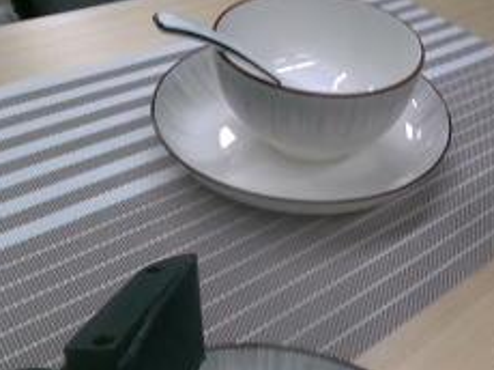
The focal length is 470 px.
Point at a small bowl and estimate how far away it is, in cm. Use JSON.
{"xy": [344, 54], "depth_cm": 29.4}
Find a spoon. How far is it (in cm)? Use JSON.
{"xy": [172, 22], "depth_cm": 21.4}
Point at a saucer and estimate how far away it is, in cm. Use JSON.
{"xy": [278, 183], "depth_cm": 27.3}
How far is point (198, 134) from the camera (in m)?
0.292
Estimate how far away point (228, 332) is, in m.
0.216
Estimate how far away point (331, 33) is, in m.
0.293
